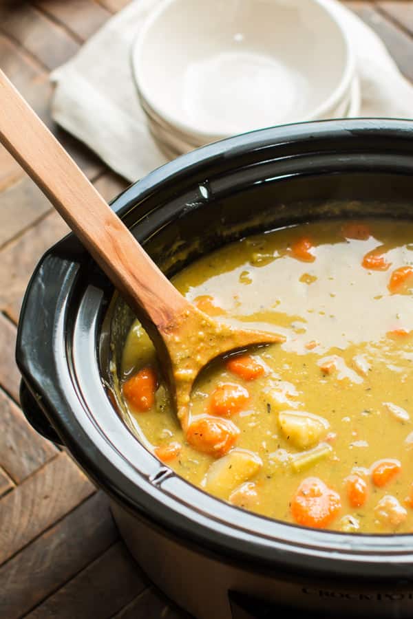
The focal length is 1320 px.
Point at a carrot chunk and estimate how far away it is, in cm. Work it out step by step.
Location: (212, 435)
Endpoints: (186, 432), (237, 437)
Span in pixels = √((237 − 186)² + (437 − 432)²) = 51 px
Real span ≈ 2.6 cm
Depth = focal length × real span ÷ span in pixels = 1320 × 2.6 ÷ 51 = 67.3 cm
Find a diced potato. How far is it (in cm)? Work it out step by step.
Location: (231, 472)
Endpoints: (205, 489), (257, 455)
Span in pixels = √((257 − 205)² + (489 − 455)²) = 62 px
Real span ≈ 3.2 cm
Depth = focal length × real span ÷ span in pixels = 1320 × 3.2 ÷ 62 = 68.1 cm
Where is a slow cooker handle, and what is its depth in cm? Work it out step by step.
Location: (36, 415)
Endpoints: (20, 383), (58, 444)
Span in pixels = √((58 − 20)² + (444 − 383)²) = 72 px
Real span ≈ 3.7 cm
Depth = focal length × real span ÷ span in pixels = 1320 × 3.7 ÷ 72 = 67.8 cm
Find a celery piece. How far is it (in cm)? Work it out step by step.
Location: (310, 457)
Endpoints: (291, 466), (330, 446)
Span in pixels = √((330 − 291)² + (466 − 446)²) = 44 px
Real span ≈ 2.3 cm
Depth = focal length × real span ÷ span in pixels = 1320 × 2.3 ÷ 44 = 69.0 cm
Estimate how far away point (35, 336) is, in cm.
64.4
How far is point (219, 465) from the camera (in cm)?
68.5
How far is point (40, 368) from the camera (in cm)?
63.3
